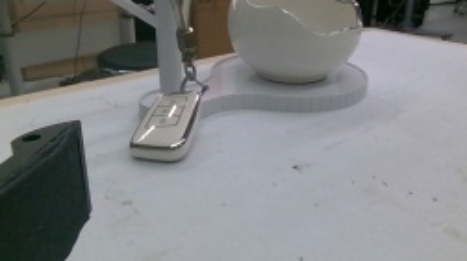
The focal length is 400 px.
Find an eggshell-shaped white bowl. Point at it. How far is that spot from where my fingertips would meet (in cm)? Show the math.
Where the fingertips would meet: pixel (273, 143), depth ≈ 11.4 cm
Eggshell-shaped white bowl: pixel (295, 24), depth ≈ 35.8 cm
Ahead = object depth - fingertip depth = 35.8 - 11.4 = 24.4 cm
Right of the fingertips ≈ 4.0 cm
Down from the fingertips ≈ -8.9 cm
Total distance = sqrt(ahead^2 + right^2 + down^2) = sqrt(24.4^2 + 4.0^2 + (-8.9)^2) = 26.3 cm
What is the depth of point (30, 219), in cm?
6.7
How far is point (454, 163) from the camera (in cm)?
29.0
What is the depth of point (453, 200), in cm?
24.6
